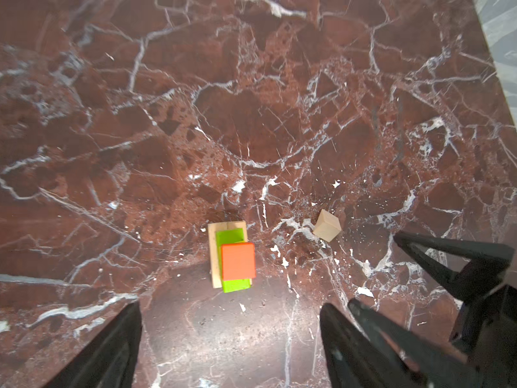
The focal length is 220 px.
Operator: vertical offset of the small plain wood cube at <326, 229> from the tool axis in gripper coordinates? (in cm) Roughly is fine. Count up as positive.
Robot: -10
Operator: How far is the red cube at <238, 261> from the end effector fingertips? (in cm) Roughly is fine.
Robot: 11
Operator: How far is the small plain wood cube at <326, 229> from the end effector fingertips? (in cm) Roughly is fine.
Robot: 27
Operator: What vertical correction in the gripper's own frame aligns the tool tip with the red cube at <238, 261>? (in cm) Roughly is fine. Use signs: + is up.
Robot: -6
